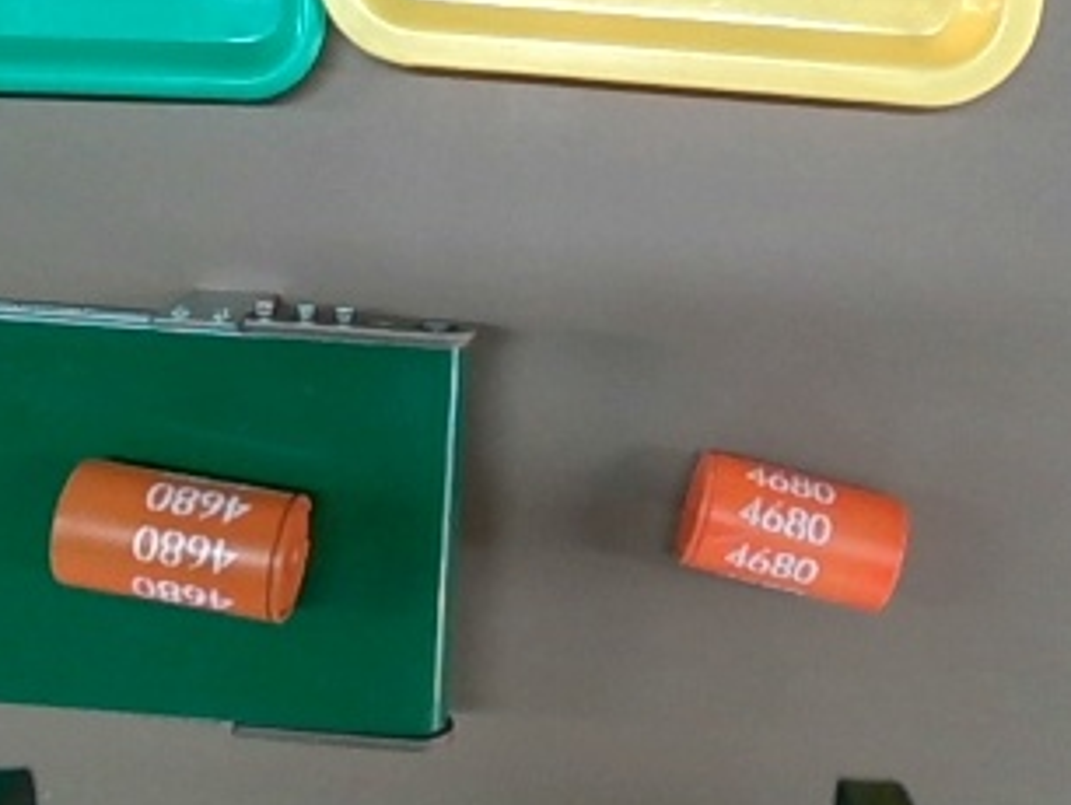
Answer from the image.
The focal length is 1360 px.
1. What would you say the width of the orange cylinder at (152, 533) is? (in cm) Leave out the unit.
4.6
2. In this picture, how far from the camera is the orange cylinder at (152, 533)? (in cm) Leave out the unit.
47.7
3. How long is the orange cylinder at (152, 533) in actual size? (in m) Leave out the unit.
0.091
